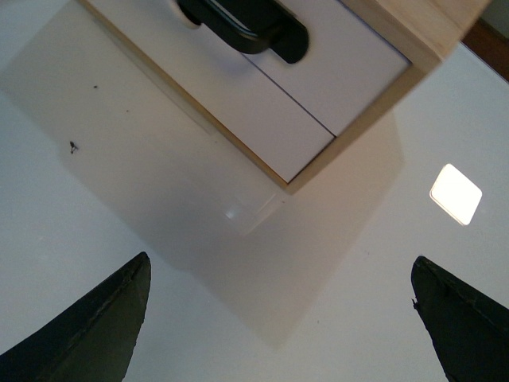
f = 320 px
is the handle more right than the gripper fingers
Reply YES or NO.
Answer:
NO.
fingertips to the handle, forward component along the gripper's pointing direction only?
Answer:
5.5 inches.
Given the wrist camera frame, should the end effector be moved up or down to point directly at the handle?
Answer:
Up.
